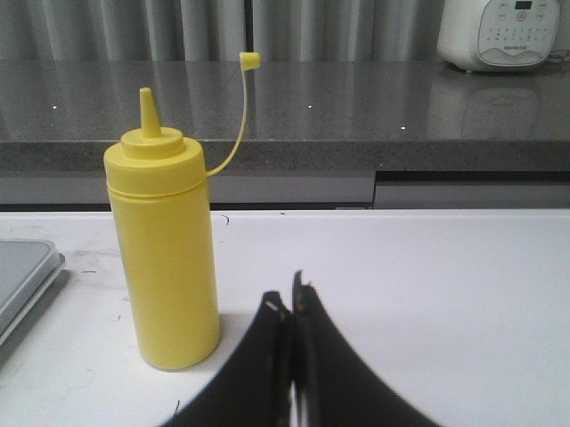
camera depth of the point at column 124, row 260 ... 297 millimeters
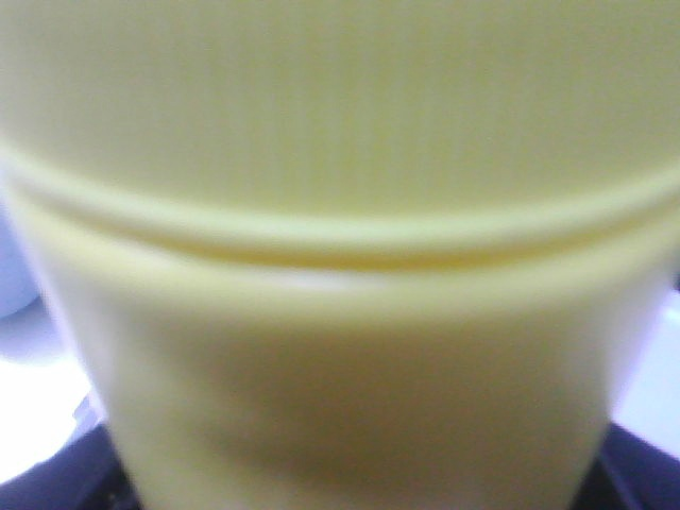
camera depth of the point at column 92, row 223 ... 204 millimeters
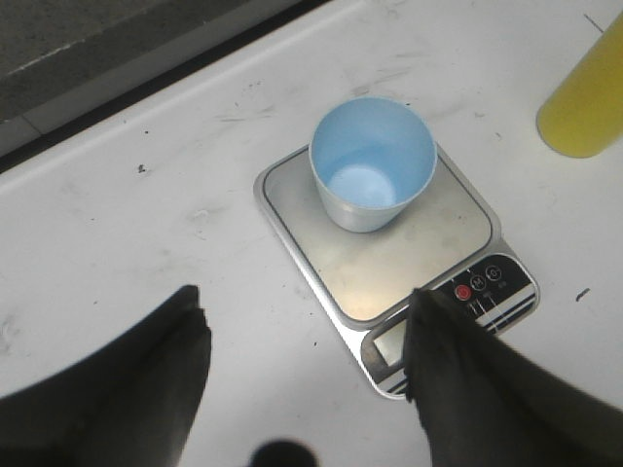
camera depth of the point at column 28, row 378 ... 351 millimeters
